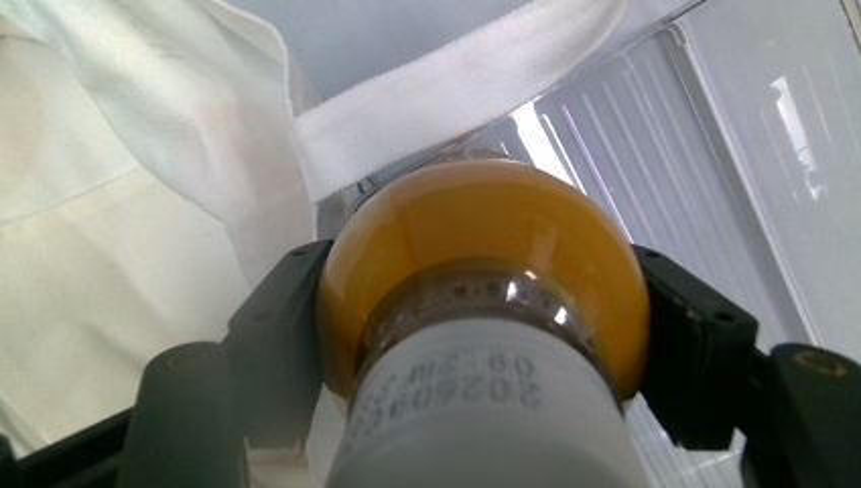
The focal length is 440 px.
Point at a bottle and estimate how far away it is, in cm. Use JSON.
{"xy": [482, 299], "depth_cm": 6.9}
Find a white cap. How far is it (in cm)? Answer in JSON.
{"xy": [486, 409], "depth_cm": 5.1}
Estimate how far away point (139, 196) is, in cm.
22.1
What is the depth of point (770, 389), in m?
0.066
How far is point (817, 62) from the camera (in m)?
0.197
